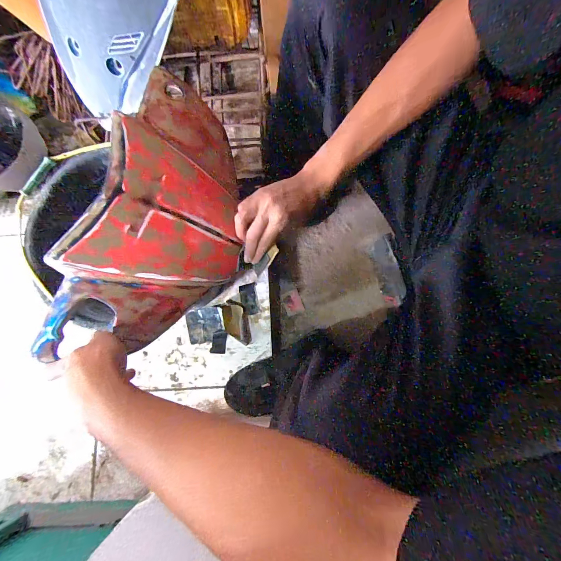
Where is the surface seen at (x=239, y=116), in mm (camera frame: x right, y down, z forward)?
(-110, -440, 782)

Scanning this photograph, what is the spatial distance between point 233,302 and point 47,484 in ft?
1.88

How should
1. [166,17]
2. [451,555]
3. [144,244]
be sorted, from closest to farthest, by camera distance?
[451,555], [144,244], [166,17]

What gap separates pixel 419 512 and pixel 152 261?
34.2cm

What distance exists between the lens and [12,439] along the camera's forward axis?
669 millimetres

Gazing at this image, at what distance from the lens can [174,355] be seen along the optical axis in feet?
2.28

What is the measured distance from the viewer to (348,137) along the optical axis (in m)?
0.36

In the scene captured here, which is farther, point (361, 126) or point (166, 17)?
point (166, 17)

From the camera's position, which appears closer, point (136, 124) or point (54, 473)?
point (136, 124)

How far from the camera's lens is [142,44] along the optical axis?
19.28 inches

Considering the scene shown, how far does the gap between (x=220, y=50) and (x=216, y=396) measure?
74.3cm

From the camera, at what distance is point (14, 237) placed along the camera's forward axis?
0.77 meters

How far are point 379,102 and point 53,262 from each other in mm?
408

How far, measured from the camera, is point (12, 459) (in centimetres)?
65.7

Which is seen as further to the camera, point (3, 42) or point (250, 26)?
point (3, 42)

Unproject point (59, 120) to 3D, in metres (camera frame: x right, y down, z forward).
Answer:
(-0.599, -0.433, 0.791)

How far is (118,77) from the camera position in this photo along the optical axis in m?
0.53

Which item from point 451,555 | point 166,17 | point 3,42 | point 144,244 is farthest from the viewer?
point 3,42

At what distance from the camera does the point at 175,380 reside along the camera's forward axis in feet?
2.25

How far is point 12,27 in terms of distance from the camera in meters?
0.62

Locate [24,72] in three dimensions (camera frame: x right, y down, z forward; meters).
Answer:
(-0.611, -0.496, 0.696)

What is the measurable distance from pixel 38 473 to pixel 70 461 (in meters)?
0.07
